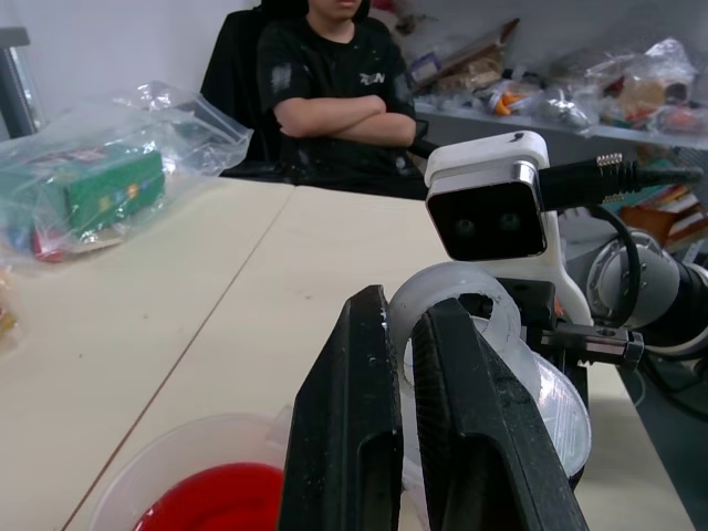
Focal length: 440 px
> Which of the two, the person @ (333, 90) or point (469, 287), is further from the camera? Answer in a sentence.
From the camera's viewpoint, the farther of the person @ (333, 90) and point (469, 287) is the person @ (333, 90).
